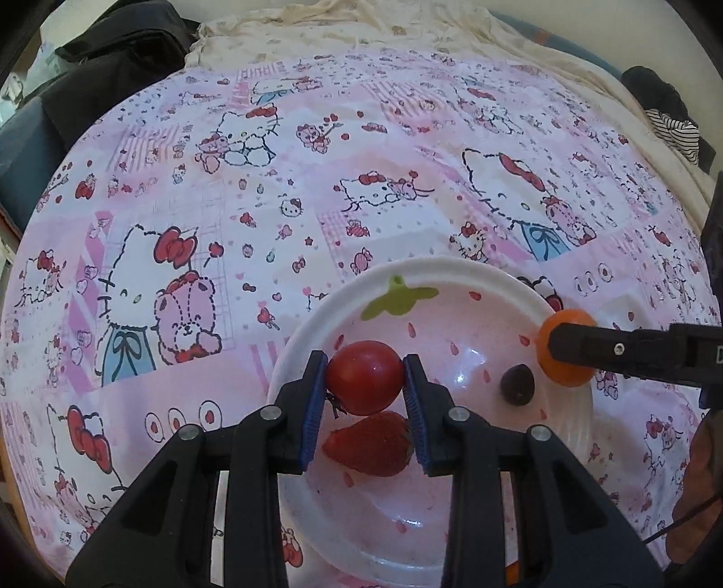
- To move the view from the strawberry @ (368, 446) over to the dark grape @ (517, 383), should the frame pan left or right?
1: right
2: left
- 1: right
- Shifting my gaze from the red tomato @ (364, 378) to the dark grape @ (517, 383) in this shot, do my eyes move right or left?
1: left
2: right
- 2: right
